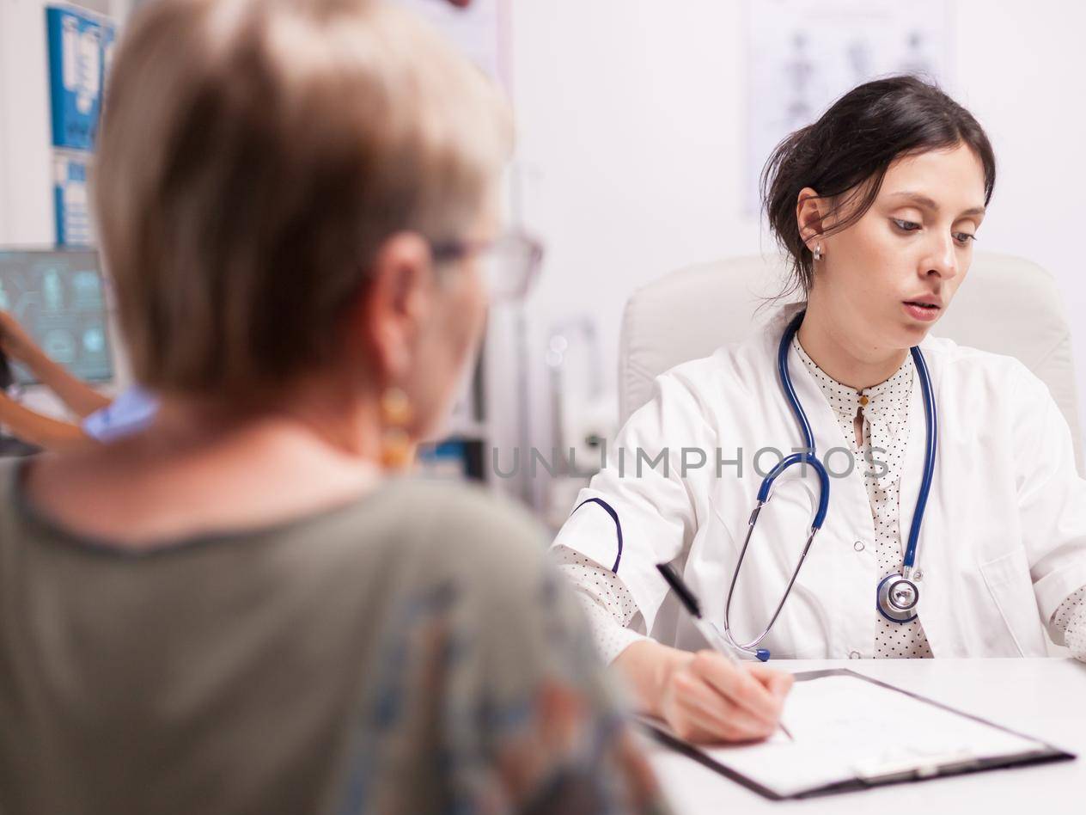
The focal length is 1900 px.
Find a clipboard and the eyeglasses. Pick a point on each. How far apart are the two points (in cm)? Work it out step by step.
Clipboard: pixel (863, 743), depth ≈ 127.6 cm
Eyeglasses: pixel (499, 261), depth ≈ 94.6 cm
Offset in the image plane ≈ 35.8 cm
Depth offset = 127.6 − 94.6 = 33.0 cm
Total distance = √(offset in the image plane² + depth offset²) = √(35.8² + 33.0²) = 48.7 cm
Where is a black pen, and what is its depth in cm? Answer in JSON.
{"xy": [703, 621], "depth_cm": 135.6}
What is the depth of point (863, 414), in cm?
176.8
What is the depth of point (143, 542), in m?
0.860
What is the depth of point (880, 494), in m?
1.733
